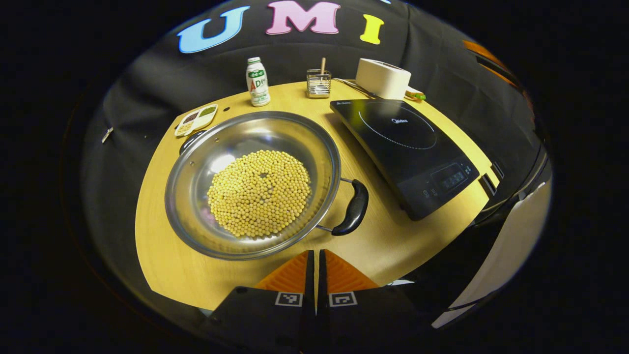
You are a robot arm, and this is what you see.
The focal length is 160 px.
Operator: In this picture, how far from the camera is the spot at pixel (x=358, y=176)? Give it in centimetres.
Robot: 28.2
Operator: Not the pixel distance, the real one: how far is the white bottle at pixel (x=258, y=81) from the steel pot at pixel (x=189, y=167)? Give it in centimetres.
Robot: 35.1
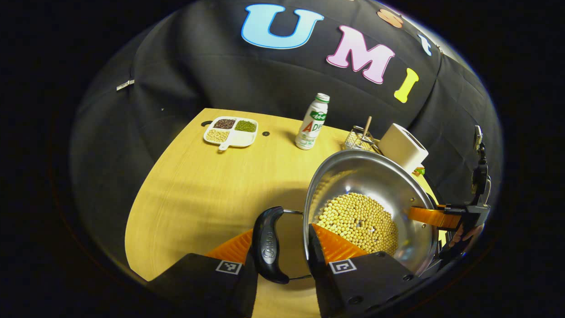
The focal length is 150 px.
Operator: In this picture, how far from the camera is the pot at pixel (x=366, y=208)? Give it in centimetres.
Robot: 21.8
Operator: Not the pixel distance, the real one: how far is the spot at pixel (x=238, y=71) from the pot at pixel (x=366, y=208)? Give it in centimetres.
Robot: 67.7
